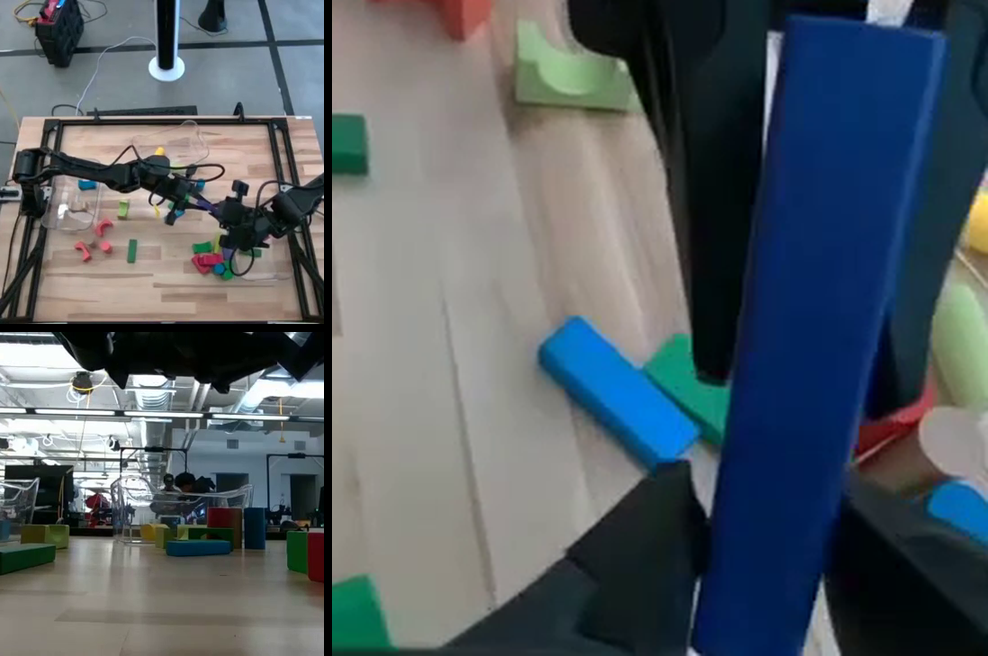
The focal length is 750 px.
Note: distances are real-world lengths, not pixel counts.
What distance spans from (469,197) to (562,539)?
17.2cm

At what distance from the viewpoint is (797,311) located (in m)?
0.080

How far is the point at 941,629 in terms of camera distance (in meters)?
0.063

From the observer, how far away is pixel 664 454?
307 millimetres

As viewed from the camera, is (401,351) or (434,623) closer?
(434,623)

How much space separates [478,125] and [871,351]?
34.6cm

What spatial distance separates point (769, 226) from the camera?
7.9 centimetres

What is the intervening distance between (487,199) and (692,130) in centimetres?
29.0

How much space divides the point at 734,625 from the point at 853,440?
28 millimetres

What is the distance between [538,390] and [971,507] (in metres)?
0.183

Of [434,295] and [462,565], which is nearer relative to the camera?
[462,565]

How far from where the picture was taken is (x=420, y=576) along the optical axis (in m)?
0.277

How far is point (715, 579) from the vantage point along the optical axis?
0.088 m

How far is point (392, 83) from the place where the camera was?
38.9cm

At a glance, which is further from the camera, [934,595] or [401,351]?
[401,351]

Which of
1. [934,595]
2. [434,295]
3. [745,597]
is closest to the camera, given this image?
[934,595]

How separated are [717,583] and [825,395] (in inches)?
1.06

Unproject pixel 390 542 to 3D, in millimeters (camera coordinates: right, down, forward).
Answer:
(-102, 81, 281)

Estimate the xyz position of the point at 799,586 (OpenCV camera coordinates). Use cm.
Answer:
(1.7, 3.1, 8.7)

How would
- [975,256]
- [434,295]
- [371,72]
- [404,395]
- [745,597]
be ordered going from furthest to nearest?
[975,256] > [371,72] > [434,295] > [404,395] > [745,597]

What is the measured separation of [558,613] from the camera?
2.43 inches

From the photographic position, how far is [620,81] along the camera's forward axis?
39.7 cm

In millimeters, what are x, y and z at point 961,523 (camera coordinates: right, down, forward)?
(114, 74, 272)
